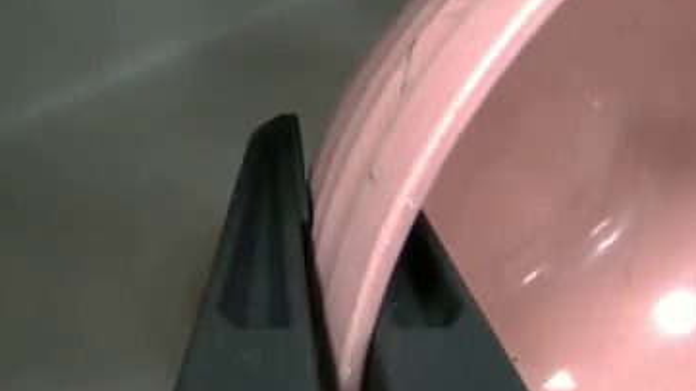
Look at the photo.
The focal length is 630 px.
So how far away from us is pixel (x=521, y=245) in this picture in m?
The depth is 0.156 m.
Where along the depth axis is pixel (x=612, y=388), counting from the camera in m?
Around 0.163 m.
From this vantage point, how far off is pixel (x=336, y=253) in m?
About 0.083 m from the camera.
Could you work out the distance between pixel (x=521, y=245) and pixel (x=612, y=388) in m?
That's roughly 0.042 m.
